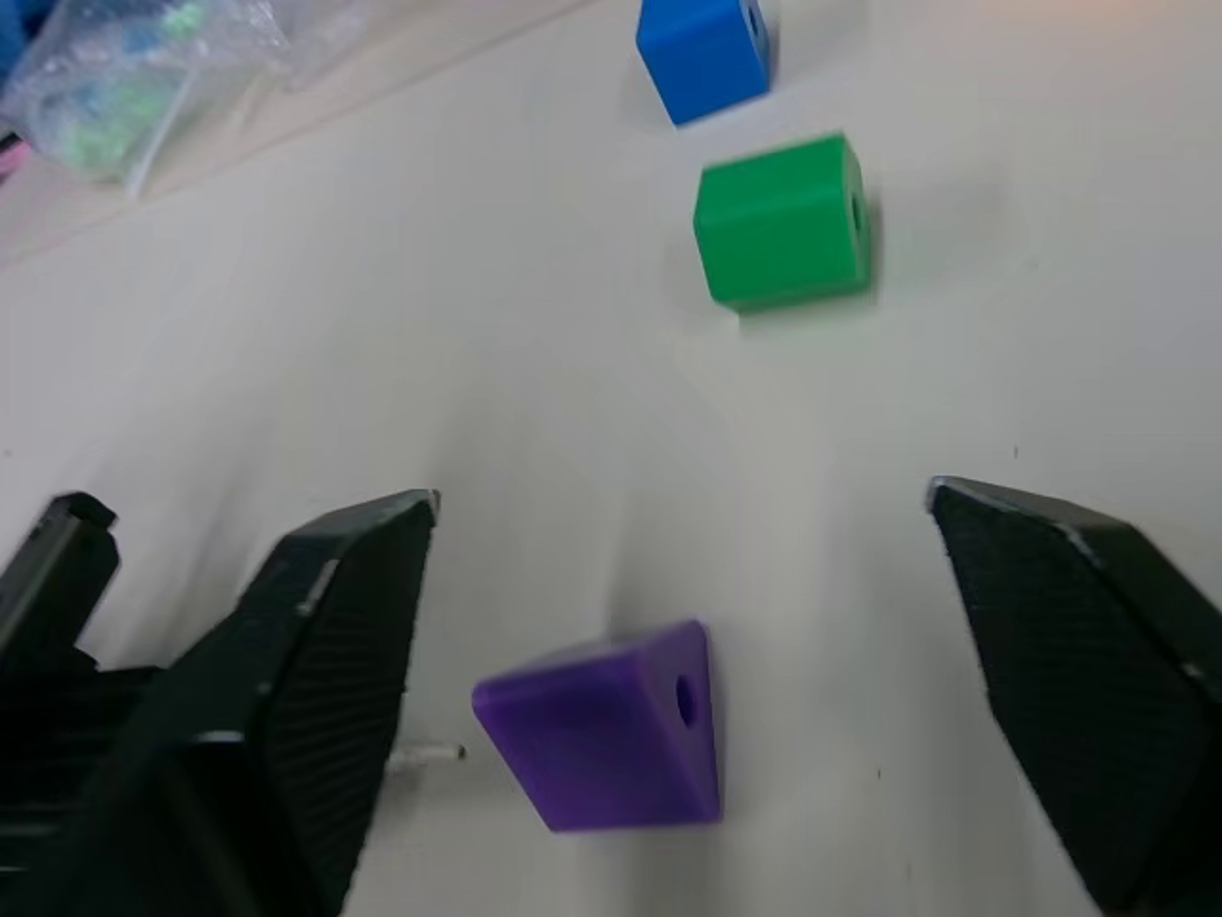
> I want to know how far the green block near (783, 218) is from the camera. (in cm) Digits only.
14.8
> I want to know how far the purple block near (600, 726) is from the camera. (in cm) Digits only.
11.2
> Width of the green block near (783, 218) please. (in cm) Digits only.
3.7
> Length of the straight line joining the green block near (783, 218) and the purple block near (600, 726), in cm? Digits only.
10.1
